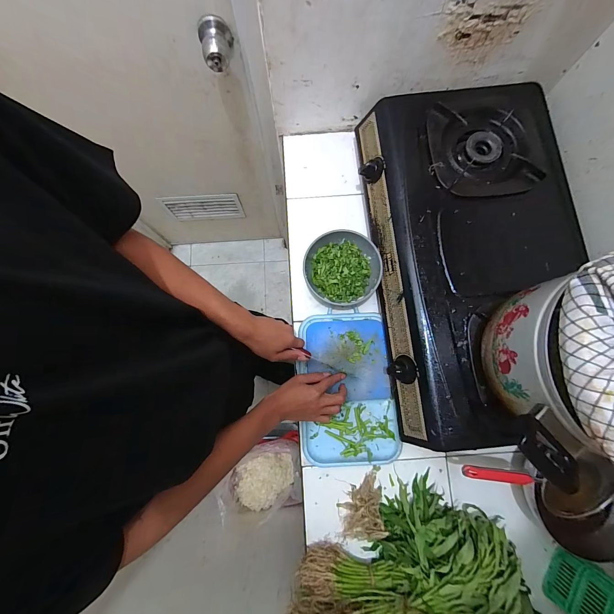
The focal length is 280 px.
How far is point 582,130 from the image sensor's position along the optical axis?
0.560 m

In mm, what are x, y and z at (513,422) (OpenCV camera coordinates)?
(342, 193, 468)

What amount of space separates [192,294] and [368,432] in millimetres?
438

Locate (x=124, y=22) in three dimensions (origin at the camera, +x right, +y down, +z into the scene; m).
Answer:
(-0.340, -0.529, 0.525)

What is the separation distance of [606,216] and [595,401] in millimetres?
527

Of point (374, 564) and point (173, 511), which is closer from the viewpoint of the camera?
point (173, 511)

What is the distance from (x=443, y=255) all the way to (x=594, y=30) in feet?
1.627

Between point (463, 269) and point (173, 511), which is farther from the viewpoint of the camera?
point (463, 269)

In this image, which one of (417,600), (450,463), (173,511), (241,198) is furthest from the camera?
(241,198)

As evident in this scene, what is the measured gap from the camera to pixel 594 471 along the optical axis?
532mm

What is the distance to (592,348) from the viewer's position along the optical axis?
0.269 meters

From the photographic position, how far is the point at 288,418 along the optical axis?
0.524 m

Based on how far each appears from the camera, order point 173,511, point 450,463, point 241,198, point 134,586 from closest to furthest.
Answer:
point 173,511 < point 450,463 < point 134,586 < point 241,198

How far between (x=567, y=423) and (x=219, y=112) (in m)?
0.906

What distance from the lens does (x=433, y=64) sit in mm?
559

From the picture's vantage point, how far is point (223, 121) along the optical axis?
74.0 centimetres

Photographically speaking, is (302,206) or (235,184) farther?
(235,184)

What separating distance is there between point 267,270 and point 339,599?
1228 mm

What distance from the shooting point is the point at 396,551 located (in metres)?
0.511

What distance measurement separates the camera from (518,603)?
17.42 inches

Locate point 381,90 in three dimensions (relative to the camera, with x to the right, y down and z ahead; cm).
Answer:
(15.9, -46.3, 60.3)

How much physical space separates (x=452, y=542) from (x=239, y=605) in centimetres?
48.6

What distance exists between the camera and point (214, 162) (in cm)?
88.8
